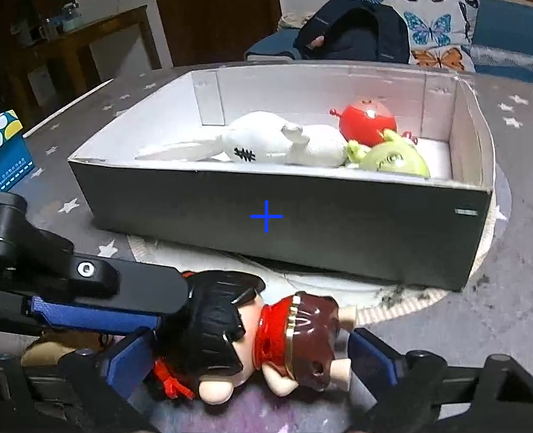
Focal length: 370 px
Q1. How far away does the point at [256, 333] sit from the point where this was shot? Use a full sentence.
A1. In this image, the depth of the point at [256, 333] is roughly 14.6 cm.

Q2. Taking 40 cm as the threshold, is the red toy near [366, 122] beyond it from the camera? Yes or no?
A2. No.

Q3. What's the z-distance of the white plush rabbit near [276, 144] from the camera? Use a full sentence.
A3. Measured from the camera, the white plush rabbit near [276, 144] is 28.9 cm away.

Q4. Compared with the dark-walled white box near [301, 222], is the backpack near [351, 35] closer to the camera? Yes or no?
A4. No.

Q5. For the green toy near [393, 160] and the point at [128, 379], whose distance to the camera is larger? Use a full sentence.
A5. As for the green toy near [393, 160] and the point at [128, 379], the farther away is the green toy near [393, 160].

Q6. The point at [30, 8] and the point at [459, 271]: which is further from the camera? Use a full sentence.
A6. Of the point at [30, 8] and the point at [459, 271], the more remote from the camera is the point at [30, 8].

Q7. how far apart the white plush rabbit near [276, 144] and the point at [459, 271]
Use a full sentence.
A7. Going straight from the white plush rabbit near [276, 144] to the point at [459, 271] covers 16.7 cm.

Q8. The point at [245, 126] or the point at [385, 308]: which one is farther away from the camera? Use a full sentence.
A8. Seen from the camera, of the point at [245, 126] and the point at [385, 308] the further one is the point at [245, 126].

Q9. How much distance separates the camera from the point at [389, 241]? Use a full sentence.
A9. The distance from the camera to the point at [389, 241] is 19.1 cm.

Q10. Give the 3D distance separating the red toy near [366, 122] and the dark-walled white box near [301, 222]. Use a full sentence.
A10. A straight line from the red toy near [366, 122] to the dark-walled white box near [301, 222] would be 12.5 cm long.

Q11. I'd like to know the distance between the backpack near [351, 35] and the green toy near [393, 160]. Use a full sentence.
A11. The backpack near [351, 35] and the green toy near [393, 160] sit about 120.1 cm from each other.

